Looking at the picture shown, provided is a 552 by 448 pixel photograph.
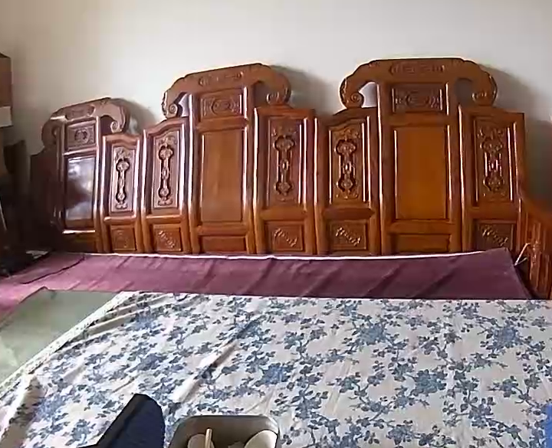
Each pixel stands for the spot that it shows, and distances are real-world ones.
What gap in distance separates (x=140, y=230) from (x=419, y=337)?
1.36 metres

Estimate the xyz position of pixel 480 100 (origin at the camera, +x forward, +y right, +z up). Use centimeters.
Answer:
(140.4, 64.9, 41.7)

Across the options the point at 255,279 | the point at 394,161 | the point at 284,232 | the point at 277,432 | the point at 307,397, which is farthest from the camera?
the point at 284,232

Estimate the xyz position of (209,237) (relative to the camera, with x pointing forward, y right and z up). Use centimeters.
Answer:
(174.3, -24.6, -4.8)

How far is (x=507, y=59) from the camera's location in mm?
1379

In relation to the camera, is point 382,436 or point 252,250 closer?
point 382,436

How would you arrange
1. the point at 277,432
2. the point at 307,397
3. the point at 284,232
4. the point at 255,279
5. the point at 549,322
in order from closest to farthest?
the point at 277,432, the point at 307,397, the point at 549,322, the point at 255,279, the point at 284,232

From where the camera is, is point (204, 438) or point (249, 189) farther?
point (249, 189)

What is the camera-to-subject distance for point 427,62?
4.744 feet

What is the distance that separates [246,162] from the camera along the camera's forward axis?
1.69 meters

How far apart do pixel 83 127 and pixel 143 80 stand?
35.3 cm

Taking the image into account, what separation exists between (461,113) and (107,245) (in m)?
1.46

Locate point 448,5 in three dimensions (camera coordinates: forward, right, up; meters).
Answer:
(1.407, 0.552, 0.758)

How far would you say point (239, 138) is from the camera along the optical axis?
169.5 centimetres

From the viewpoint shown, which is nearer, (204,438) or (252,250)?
(204,438)

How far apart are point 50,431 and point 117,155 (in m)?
1.46

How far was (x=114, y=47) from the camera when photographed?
1.86m

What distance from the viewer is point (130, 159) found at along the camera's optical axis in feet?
6.13

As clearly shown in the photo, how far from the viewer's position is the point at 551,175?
4.577ft

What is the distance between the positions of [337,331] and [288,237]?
84.9cm

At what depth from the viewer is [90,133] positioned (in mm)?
1932

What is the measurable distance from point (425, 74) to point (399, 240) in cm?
56.4

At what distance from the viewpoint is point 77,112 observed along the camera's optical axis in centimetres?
194.5
